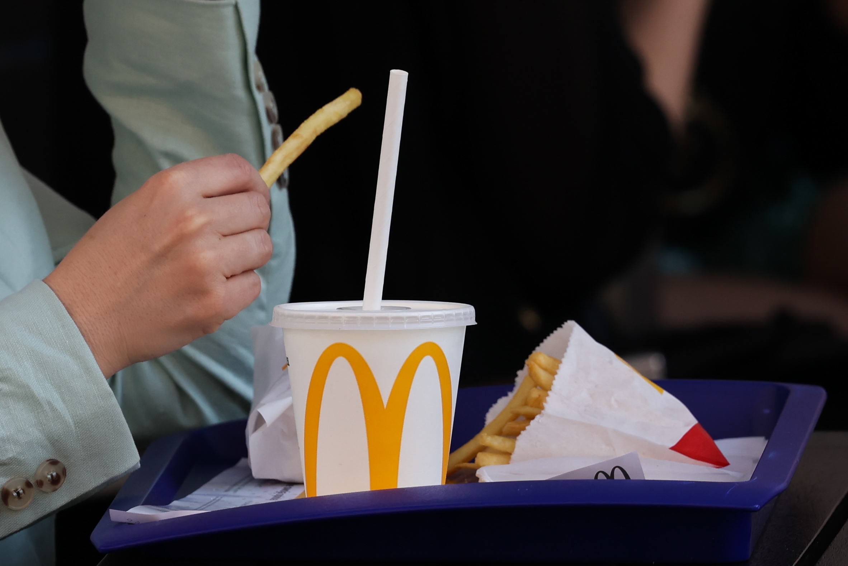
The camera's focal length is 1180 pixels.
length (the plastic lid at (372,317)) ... 9 centimetres
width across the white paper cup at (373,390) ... 9 centimetres
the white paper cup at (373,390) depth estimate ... 53 centimetres
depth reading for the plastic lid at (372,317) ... 52 centimetres
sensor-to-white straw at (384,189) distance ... 55 centimetres
